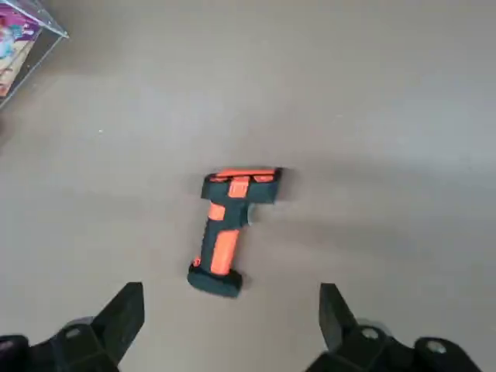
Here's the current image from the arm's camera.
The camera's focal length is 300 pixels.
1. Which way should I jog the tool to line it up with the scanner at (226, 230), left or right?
left
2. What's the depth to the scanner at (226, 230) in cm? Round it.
Looks like 41 cm.
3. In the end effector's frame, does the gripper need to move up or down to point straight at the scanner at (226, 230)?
You'd move down.
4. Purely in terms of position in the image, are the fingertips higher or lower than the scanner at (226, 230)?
The fingertips are lower in the image.
